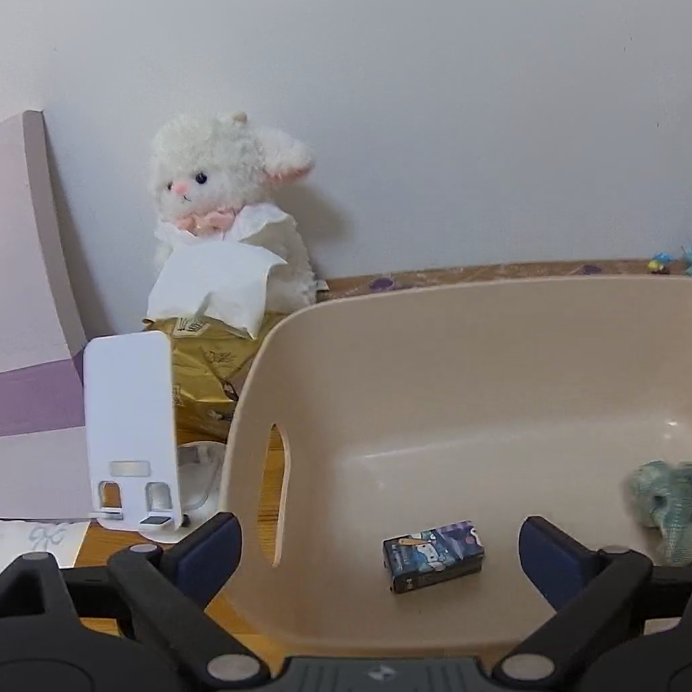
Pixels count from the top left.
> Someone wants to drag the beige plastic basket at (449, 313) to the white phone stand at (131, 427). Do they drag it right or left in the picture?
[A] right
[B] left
B
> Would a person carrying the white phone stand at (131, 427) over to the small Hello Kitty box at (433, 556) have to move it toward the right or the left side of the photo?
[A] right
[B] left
A
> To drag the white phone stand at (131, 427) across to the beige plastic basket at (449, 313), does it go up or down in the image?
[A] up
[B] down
A
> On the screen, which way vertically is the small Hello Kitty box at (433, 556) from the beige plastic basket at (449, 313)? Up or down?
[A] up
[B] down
B
